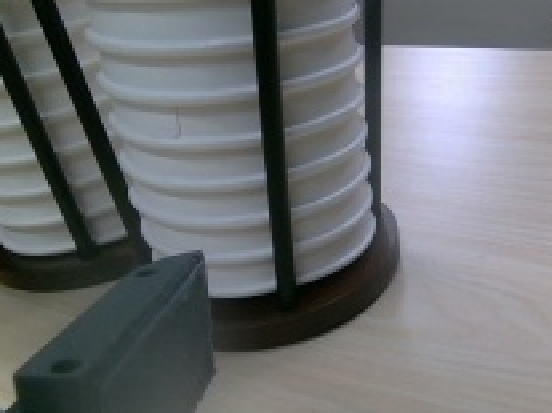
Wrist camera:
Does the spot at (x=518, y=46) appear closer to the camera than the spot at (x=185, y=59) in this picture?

no

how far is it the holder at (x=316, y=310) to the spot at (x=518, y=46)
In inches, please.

roughly 58.2 in

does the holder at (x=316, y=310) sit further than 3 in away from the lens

yes

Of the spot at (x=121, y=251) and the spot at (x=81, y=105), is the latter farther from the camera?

no

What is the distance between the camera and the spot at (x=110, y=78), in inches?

roughly 7.5 in

